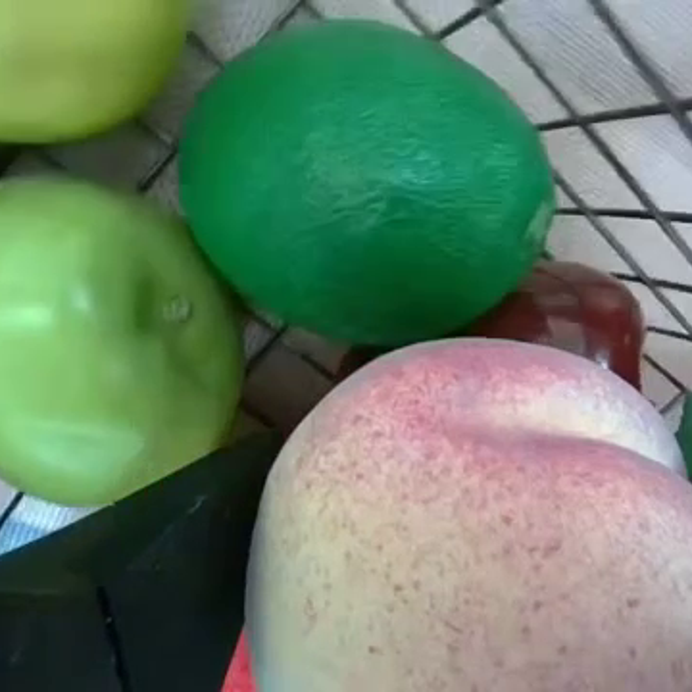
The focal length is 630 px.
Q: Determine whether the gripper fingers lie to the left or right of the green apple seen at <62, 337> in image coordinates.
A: right
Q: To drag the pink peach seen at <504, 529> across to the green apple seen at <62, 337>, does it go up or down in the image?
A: up
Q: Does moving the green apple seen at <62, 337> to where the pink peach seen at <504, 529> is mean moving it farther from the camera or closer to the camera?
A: closer
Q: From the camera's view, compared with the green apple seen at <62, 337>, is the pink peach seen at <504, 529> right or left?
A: right
